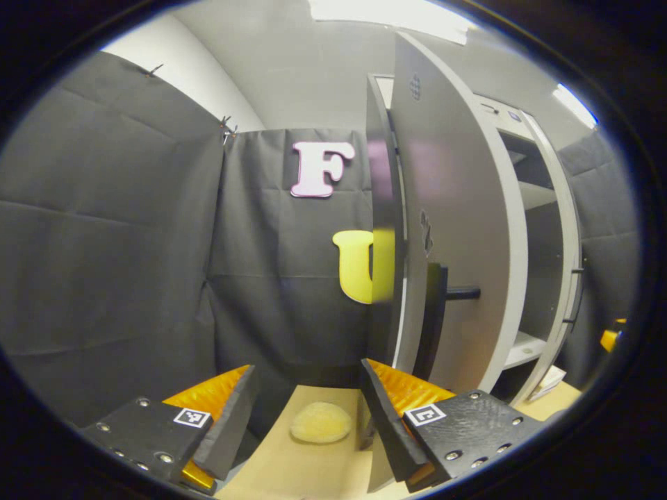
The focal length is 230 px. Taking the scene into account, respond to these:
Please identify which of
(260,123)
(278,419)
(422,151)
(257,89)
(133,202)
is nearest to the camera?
(422,151)

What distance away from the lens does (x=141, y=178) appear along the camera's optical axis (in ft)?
1.545

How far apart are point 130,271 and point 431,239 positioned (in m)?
0.731

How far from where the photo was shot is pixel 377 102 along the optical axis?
36.9 cm

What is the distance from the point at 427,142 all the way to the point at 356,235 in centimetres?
62.2

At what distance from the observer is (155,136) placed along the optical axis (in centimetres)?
49.3

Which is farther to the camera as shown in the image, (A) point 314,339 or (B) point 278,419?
(A) point 314,339

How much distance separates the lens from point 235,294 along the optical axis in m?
0.767

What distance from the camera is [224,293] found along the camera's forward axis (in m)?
0.760

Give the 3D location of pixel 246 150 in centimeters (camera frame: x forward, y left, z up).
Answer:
(91.2, 40.4, 55.2)

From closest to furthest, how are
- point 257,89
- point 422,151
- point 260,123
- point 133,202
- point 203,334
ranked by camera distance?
point 422,151, point 133,202, point 203,334, point 257,89, point 260,123

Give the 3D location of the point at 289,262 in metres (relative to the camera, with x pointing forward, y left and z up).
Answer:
(0.818, 0.165, -0.055)

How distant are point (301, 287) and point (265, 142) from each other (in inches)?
31.68

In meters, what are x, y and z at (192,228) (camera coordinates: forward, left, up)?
(0.700, 0.520, 0.096)

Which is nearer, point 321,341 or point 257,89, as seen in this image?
point 321,341

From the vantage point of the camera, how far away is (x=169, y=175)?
1.923 feet

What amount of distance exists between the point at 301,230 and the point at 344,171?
0.363 m

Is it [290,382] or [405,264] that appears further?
[290,382]

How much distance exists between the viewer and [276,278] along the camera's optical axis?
2.625ft

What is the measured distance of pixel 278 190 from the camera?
2.916 feet

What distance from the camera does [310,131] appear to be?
3.257 feet

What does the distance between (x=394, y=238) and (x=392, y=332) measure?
174 mm

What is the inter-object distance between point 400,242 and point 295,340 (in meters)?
0.641
